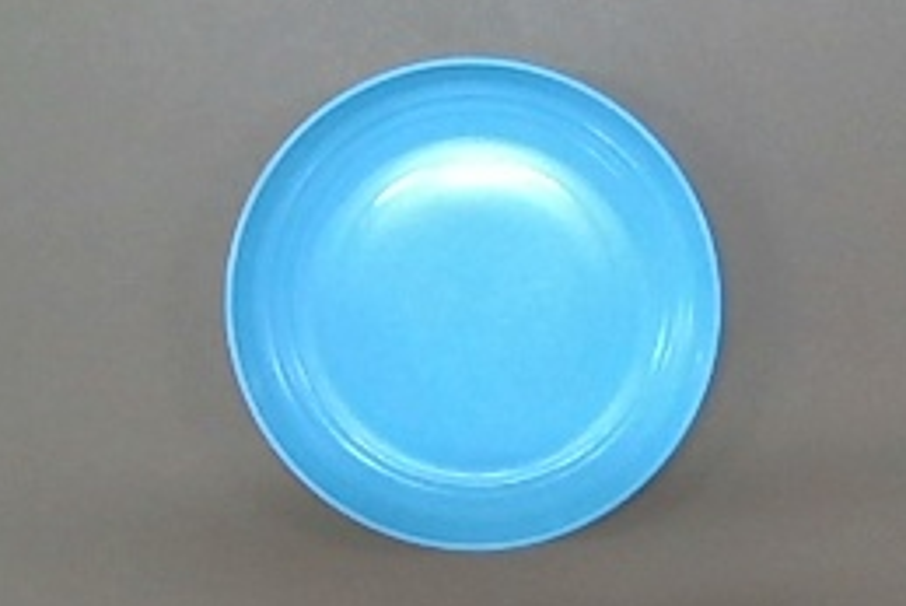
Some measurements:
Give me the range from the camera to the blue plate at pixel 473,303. 55.8 cm
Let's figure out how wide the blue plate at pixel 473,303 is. 19.5 cm
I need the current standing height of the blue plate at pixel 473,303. 2.1 cm
